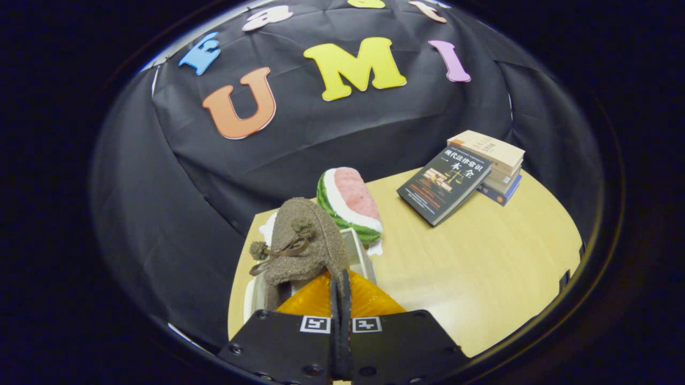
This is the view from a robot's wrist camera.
### Straight-line distance, the spot at (245, 278) to the spot at (256, 202)?
A. 21.0 centimeters
B. 45.3 centimeters
C. 30.9 centimeters
B

### Work out which of the spot at (247, 148) and the spot at (339, 273) is closer to the camera.
A. the spot at (247, 148)
B. the spot at (339, 273)
B

### Which has more distance from the camera: the spot at (337, 282) or the spot at (221, 233)?
A. the spot at (221, 233)
B. the spot at (337, 282)
A

### Which is nearer in depth, the spot at (339, 161) or the spot at (245, 278)?
A. the spot at (245, 278)
B. the spot at (339, 161)
A

### Please tell me the depth of the spot at (256, 202) as seen from the camera.
A. 18.6 centimeters
B. 76.6 centimeters
C. 37.7 centimeters
B

### Estimate the true distance between the spot at (339, 273) and the spot at (221, 233).
A. 43.9 centimeters
B. 88.6 centimeters
C. 361.6 centimeters
D. 179.0 centimeters
B

